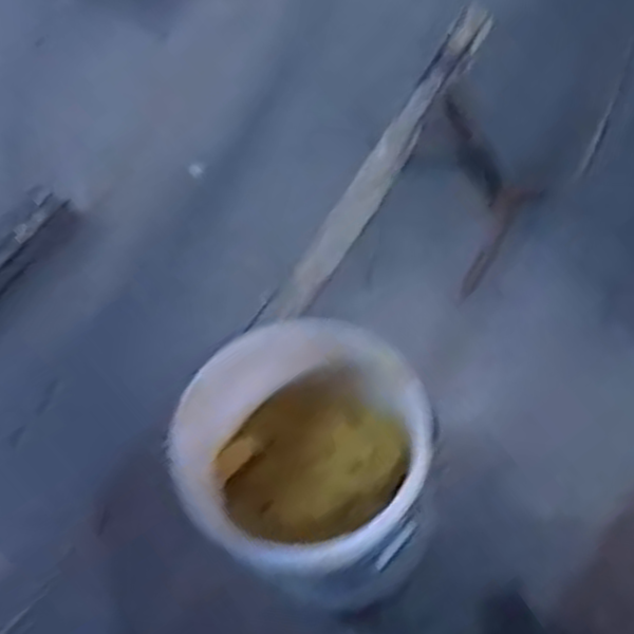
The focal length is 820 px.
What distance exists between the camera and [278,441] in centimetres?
121.8

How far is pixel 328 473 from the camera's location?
120.3 centimetres

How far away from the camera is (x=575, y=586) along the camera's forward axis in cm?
143.5

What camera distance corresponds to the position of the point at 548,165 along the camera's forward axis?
212.5 centimetres

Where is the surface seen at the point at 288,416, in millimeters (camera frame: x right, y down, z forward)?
(-41, 149, 1220)

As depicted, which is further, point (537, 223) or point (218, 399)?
point (537, 223)

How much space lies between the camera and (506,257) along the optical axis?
6.401 feet

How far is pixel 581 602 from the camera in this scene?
1417 millimetres

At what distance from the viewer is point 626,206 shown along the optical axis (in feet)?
6.476

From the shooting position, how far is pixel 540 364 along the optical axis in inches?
67.87

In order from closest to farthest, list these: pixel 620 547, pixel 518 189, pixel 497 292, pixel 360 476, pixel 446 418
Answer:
pixel 360 476
pixel 620 547
pixel 446 418
pixel 497 292
pixel 518 189

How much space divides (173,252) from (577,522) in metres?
1.275

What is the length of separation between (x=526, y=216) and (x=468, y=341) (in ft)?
1.392

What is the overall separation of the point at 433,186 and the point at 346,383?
0.949 meters

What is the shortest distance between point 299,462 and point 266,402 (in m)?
0.102

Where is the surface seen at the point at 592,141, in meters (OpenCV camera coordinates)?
(0.722, -0.461, 2.131)

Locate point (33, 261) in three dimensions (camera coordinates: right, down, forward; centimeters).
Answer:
(-74.3, -14.3, 223.5)

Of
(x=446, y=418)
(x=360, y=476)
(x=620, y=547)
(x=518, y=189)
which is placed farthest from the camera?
(x=518, y=189)

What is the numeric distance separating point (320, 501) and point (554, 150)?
1.343m

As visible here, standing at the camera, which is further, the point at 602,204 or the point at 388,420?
the point at 602,204

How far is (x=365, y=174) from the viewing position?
1.665 metres

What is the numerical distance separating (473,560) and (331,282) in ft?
2.118

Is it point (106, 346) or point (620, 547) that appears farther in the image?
point (106, 346)
